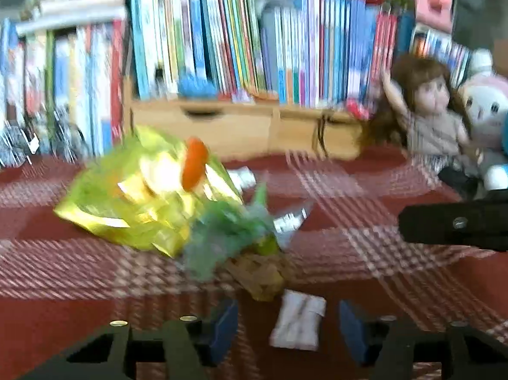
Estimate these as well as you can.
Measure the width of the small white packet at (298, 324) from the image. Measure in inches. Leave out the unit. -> 1.0
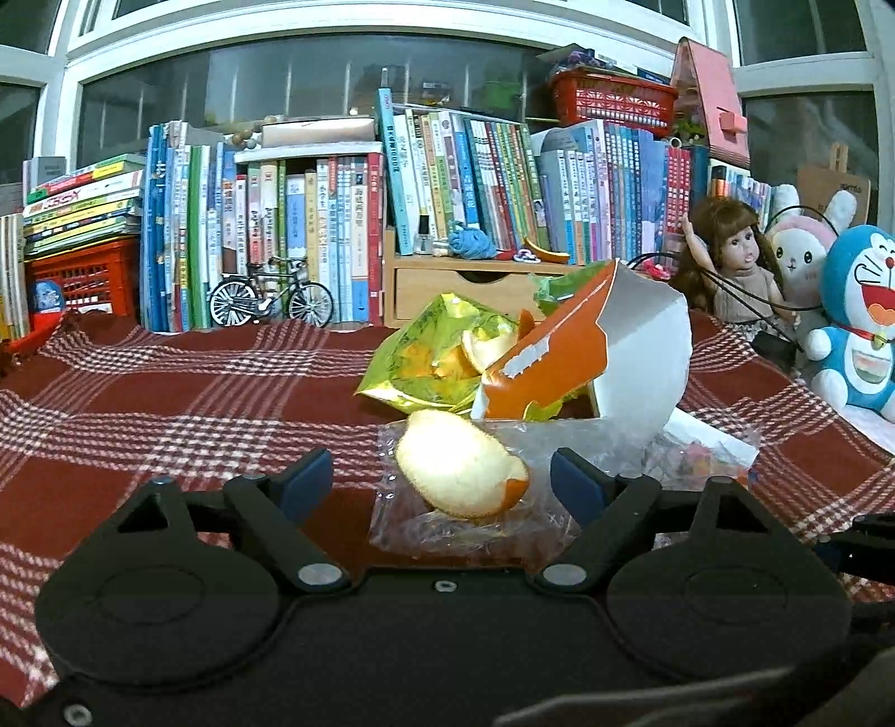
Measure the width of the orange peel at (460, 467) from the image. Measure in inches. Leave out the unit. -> 1.6
